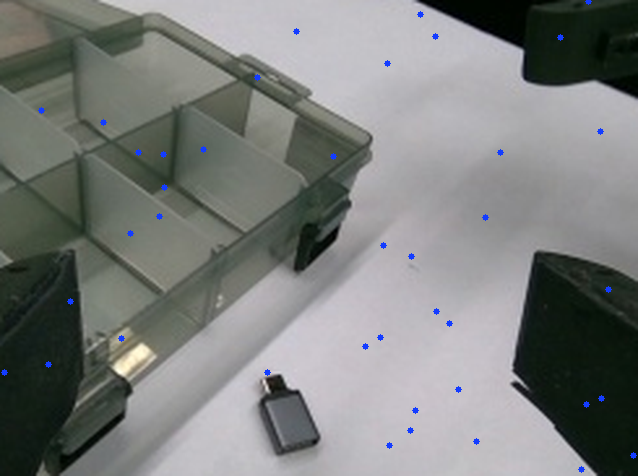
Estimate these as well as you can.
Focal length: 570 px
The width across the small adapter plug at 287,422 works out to 0.6 inches.
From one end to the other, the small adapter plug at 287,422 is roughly 1.1 inches.
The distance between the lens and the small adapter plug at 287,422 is 7.1 inches.
